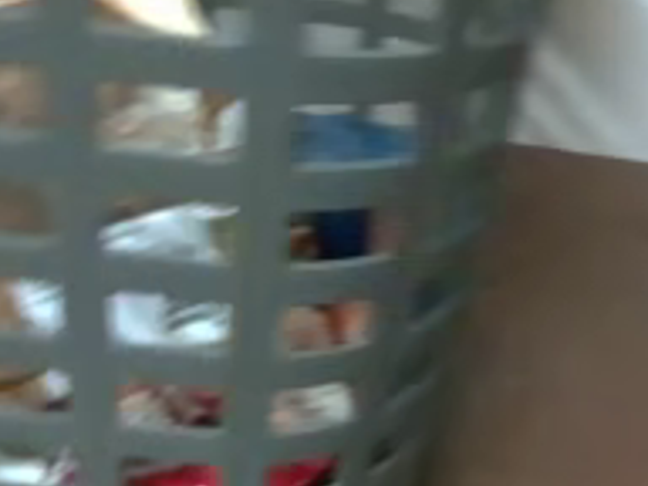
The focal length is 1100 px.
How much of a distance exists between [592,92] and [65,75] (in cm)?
44.7

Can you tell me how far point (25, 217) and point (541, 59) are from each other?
0.42 m

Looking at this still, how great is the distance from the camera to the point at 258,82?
0.636 feet

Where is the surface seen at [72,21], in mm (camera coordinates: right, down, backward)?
(-40, -36, -191)

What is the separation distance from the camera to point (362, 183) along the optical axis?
0.21m

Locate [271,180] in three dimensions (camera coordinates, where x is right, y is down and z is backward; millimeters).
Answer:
(-9, -11, -205)

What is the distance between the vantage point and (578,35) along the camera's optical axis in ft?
1.91

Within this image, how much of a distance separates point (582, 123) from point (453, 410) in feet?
0.85

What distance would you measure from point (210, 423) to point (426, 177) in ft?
0.26

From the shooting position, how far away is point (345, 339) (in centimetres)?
24.2

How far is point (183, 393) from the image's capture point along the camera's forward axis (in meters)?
0.25

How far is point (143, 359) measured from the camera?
23.2 centimetres

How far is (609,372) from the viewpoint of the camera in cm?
42.7

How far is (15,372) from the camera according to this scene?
0.807 feet

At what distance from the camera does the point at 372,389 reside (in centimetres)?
24.7

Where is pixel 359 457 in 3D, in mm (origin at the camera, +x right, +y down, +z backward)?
(9, 51, -259)
